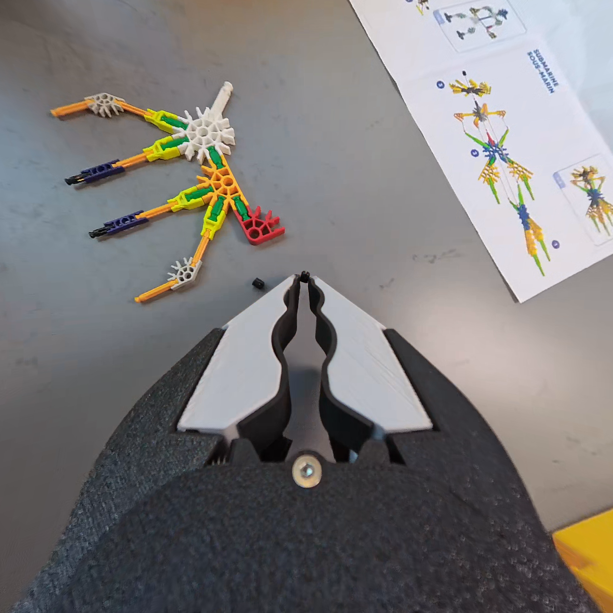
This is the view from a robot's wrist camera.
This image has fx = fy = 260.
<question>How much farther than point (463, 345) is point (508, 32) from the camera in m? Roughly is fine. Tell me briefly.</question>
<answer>Something like 0.05 metres.</answer>
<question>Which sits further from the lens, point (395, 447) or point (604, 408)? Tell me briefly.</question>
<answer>Point (604, 408).</answer>
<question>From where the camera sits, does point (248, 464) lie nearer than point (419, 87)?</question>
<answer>Yep</answer>
